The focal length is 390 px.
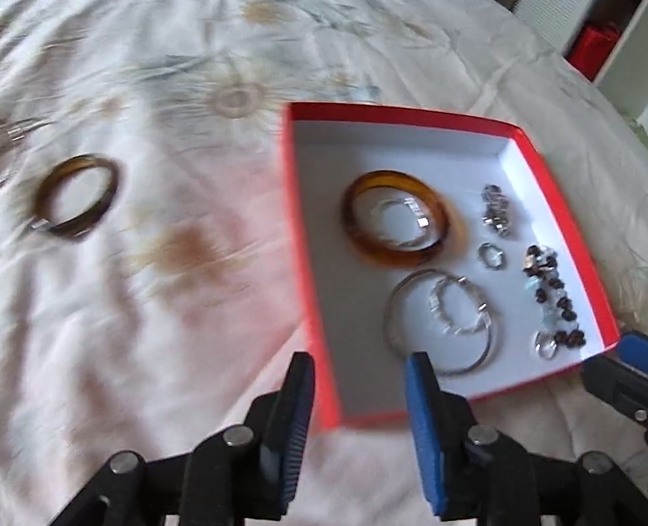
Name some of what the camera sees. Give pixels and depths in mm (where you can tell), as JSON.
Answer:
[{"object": "dark bangle", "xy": [73, 207]}, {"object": "amber bangle", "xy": [398, 219]}, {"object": "small ring", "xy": [547, 347]}, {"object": "red box", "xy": [554, 190], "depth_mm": 259}, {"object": "thin silver hoop", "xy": [443, 320]}]

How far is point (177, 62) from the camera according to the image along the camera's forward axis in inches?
13.08

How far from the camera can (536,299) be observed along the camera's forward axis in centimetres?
24.8

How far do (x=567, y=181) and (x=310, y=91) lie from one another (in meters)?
0.255

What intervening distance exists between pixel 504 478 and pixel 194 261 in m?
0.206

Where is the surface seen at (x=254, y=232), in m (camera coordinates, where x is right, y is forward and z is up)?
(-0.044, 0.245, 0.020)

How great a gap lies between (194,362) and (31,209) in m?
0.179

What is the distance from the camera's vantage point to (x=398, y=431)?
0.624 ft

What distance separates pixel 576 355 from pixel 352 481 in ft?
0.595

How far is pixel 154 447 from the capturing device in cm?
17.2

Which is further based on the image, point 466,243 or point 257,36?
point 257,36

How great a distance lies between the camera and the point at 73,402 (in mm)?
170

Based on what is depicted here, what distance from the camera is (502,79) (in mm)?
385

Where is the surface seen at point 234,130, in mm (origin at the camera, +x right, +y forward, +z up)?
(-72, 285, 104)

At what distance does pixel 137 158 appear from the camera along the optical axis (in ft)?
0.826

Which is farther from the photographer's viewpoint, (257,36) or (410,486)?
(257,36)

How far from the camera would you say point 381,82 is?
0.340 m

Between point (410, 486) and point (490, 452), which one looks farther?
point (410, 486)
